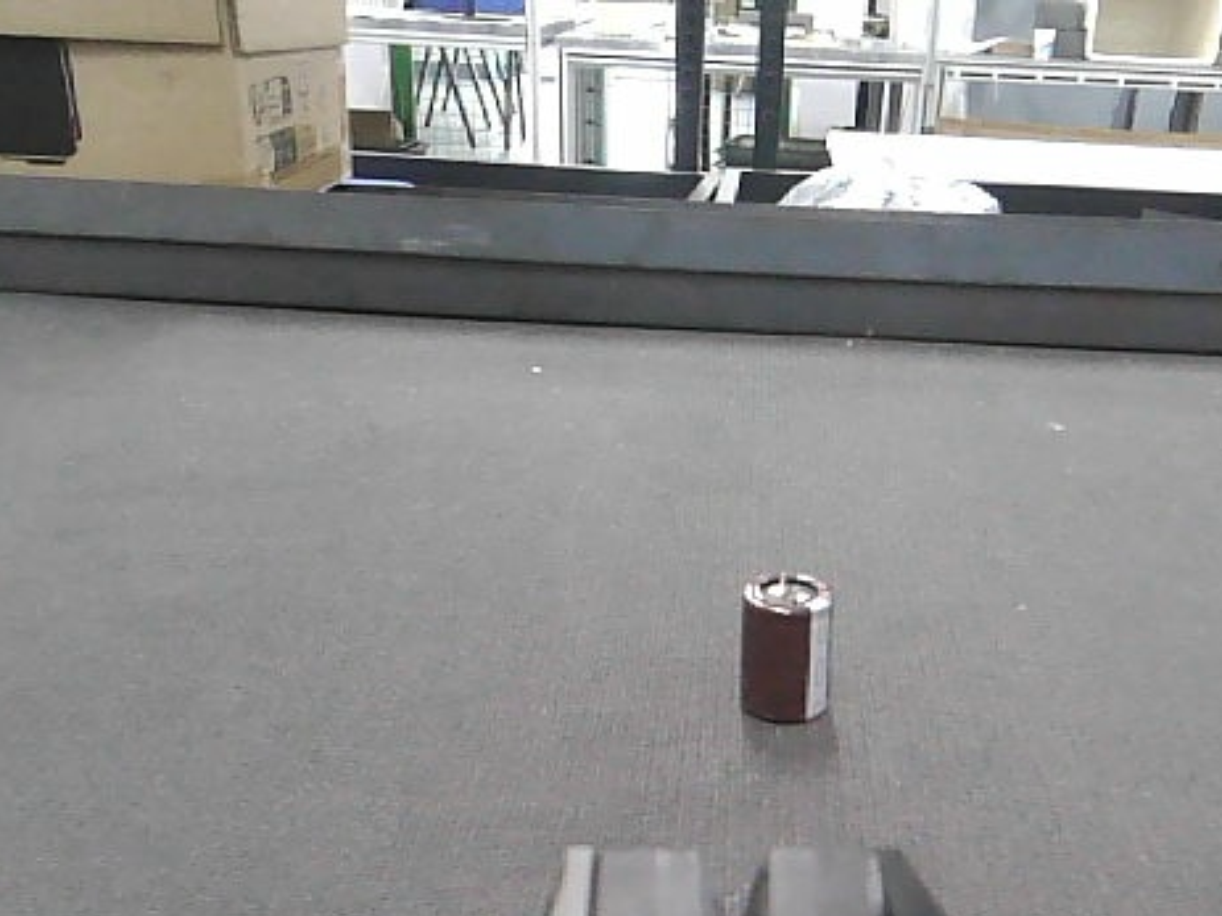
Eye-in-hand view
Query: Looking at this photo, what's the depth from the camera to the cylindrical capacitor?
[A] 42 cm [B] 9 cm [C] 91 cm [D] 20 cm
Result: [A]
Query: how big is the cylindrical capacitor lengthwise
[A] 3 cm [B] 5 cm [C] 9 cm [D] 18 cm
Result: [B]
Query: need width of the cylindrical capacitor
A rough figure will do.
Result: 3 cm.
